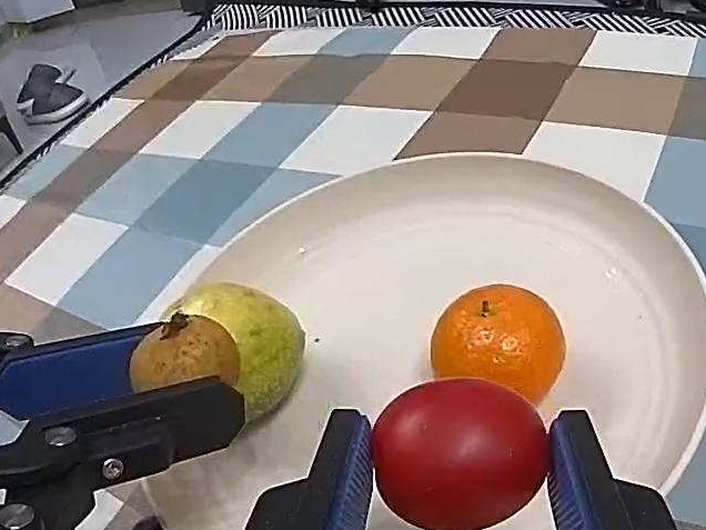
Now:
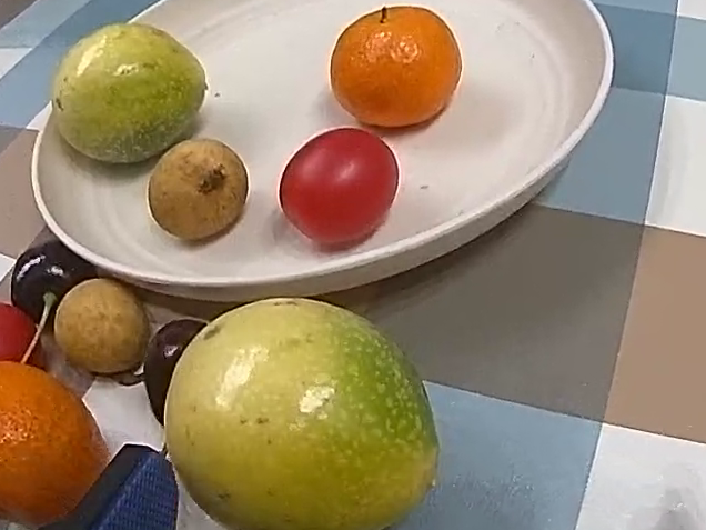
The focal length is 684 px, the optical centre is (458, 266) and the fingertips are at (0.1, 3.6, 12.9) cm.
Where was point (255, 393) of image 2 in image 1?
out of view
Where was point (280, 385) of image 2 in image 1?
out of view
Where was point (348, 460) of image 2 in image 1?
out of view
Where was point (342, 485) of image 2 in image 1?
out of view
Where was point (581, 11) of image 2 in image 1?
[686, 269]
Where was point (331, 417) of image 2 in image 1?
out of view
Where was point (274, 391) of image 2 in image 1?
out of view
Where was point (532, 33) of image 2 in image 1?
[638, 285]
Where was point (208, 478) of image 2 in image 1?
out of view
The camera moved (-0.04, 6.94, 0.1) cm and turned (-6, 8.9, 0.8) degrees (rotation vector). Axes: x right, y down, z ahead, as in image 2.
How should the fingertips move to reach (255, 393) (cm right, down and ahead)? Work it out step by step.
Same point in image 1: out of view, so can't triangulate
Depth by eye ≈ 11.1 cm
Right of the camera ≈ -3.4 cm
Down from the camera ≈ 2.2 cm
Offset = (right, down, depth) − fingertips = (-3.4, 2.2, 11.1) − (0.1, 3.6, 12.9) = (-3.5, -1.4, -1.8) cm
Between the fingers? no
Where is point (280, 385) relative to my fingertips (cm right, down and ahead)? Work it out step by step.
Same point in image 1: out of view, so can't triangulate
Depth by eye ≈ 11.2 cm
Right of the camera = (x − centre x) × depth ÷ focal length = (280 − 458) × 11.2 ÷ 684 = -2.9 cm
Down from the camera = (y − centre y) × depth ÷ focal length = (385 − 266) × 11.2 ÷ 684 = 1.9 cm
Offset = (right, down, depth) − fingertips = (-2.9, 1.9, 11.2) − (0.1, 3.6, 12.9) = (-3.0, -1.7, -1.7) cm
Between the fingers? no
